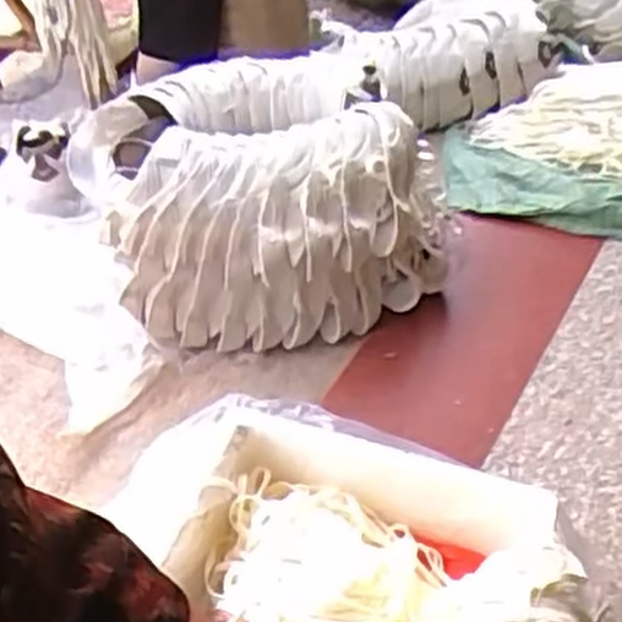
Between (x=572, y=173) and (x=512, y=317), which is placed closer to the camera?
(x=512, y=317)

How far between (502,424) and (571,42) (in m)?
0.822

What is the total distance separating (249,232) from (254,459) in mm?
344

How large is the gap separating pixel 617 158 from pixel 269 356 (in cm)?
62.2

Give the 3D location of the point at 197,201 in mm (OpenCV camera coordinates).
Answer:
(-137, -127, 1151)

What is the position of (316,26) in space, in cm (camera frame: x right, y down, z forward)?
(1.5, -55.8, 194.3)

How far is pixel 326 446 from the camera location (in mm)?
888

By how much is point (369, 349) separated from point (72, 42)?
3.047 feet

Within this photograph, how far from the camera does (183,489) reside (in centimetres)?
84.9

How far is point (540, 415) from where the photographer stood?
1096 millimetres

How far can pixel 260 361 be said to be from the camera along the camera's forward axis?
121.9 centimetres

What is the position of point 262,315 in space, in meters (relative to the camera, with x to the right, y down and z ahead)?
(-0.063, 0.010, 1.216)

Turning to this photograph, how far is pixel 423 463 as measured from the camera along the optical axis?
862 millimetres

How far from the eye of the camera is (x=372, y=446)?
2.878 feet

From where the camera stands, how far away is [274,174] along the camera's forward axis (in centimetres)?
113.8

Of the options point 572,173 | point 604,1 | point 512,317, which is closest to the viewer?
point 512,317

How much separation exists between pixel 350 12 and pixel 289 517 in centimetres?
163.8

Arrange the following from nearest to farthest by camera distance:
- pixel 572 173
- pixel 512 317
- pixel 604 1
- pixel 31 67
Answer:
pixel 512 317
pixel 572 173
pixel 604 1
pixel 31 67

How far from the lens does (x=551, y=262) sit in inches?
50.51

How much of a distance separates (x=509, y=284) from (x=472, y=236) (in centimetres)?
14.0

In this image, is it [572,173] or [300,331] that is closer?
[300,331]

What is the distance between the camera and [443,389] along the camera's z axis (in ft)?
3.776

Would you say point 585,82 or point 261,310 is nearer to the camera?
point 261,310
